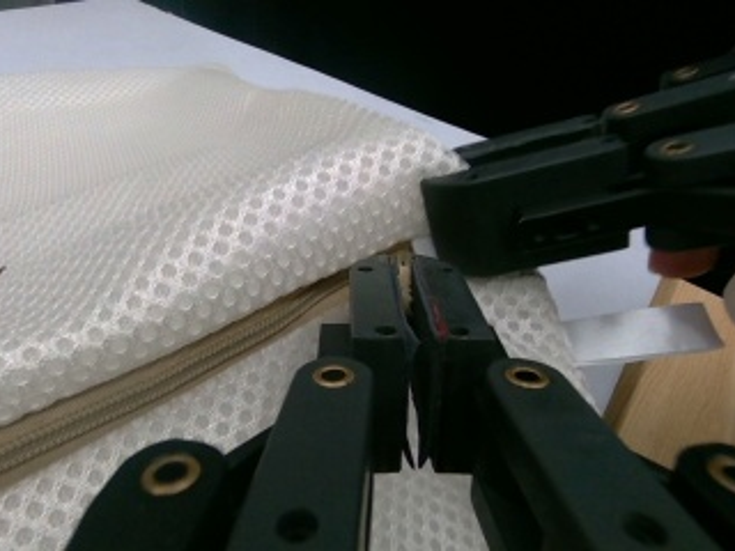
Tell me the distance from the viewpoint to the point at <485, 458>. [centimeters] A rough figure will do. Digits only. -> 7
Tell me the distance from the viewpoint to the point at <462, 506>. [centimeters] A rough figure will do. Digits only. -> 11
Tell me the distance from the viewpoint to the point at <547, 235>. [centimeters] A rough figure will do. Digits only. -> 12
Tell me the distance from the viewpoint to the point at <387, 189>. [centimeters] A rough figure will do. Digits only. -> 12
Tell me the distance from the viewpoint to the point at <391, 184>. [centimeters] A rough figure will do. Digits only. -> 12
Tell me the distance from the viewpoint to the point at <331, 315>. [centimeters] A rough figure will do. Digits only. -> 12
